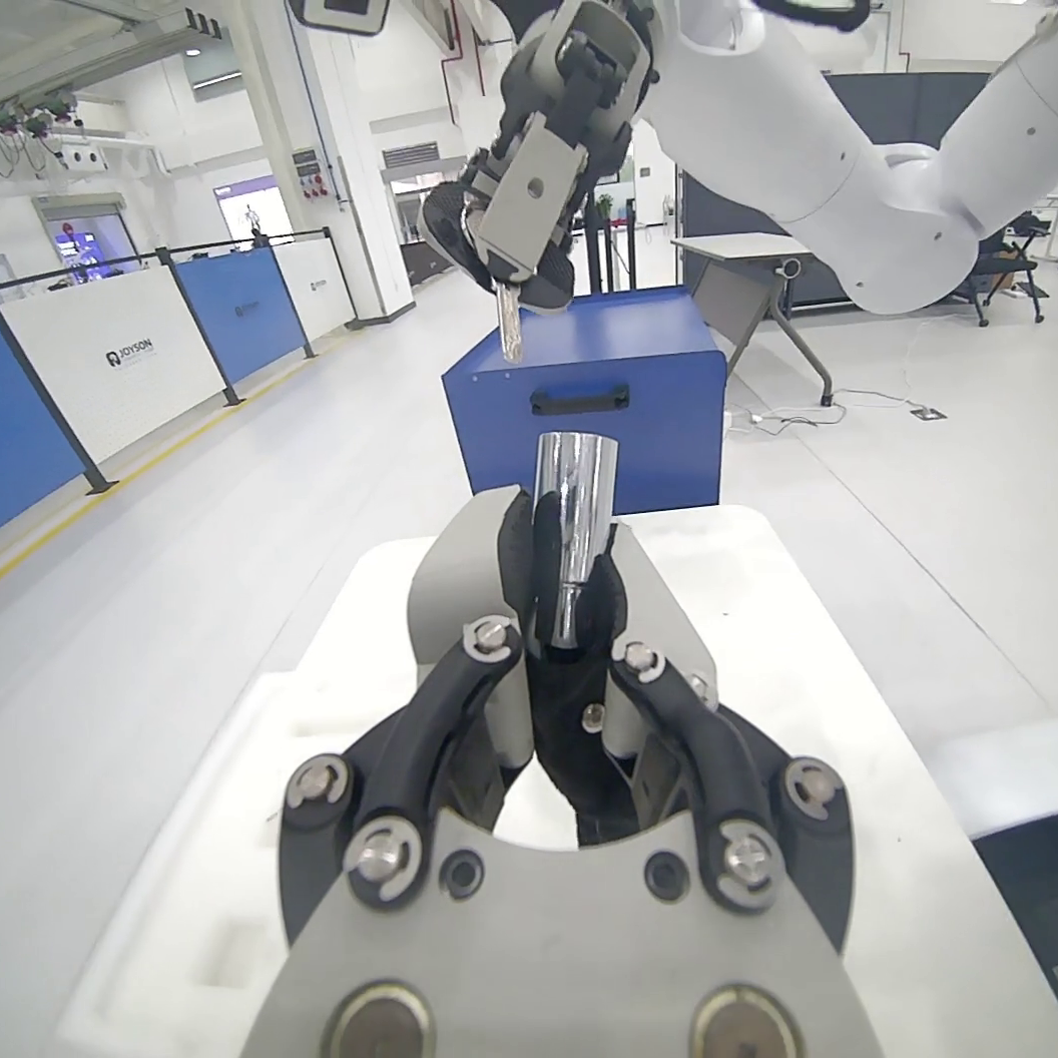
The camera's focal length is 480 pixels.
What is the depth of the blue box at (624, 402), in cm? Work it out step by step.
Actual size ≈ 40.2 cm
Edge pixels: (453, 421), (723, 392)
Size in pixels = √((723 − 453)² + (421 − 392)²) = 272 px
Depth = focal length × actual size ÷ size in pixels = 480 × 40.2 ÷ 272 = 70.9 cm
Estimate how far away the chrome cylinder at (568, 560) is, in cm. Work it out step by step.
Actual size ≈ 5.1 cm
Edge pixels: (561, 646), (579, 432)
Size in pixels = √((579 − 561)² + (646 − 432)²) = 215 px
Depth = focal length × actual size ÷ size in pixels = 480 × 5.1 ÷ 215 = 11.4 cm
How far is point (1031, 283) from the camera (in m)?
3.448
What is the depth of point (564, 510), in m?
0.117
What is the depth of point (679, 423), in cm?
69.7
